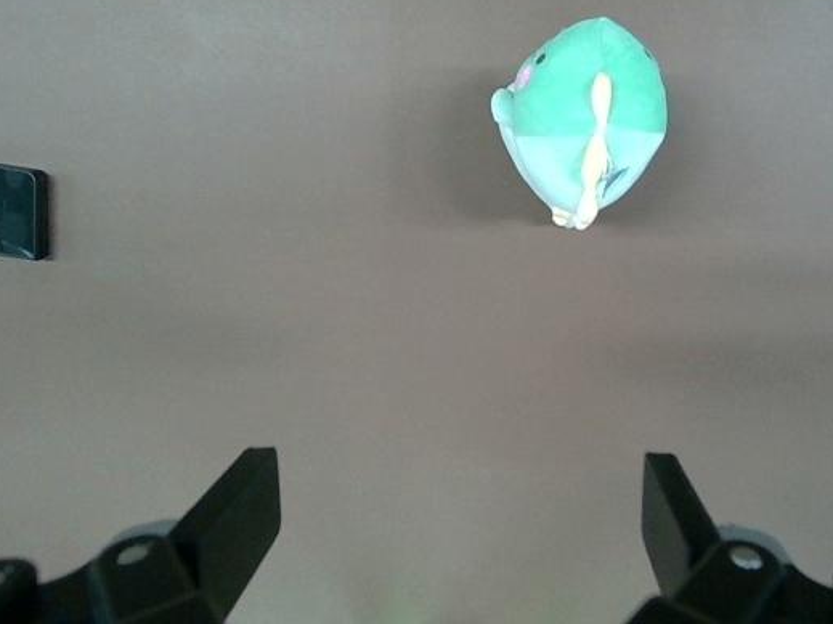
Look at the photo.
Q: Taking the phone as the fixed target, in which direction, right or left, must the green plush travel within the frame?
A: left
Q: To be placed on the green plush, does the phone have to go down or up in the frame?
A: up
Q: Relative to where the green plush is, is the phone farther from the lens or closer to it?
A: farther
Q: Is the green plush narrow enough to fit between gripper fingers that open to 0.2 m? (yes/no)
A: yes
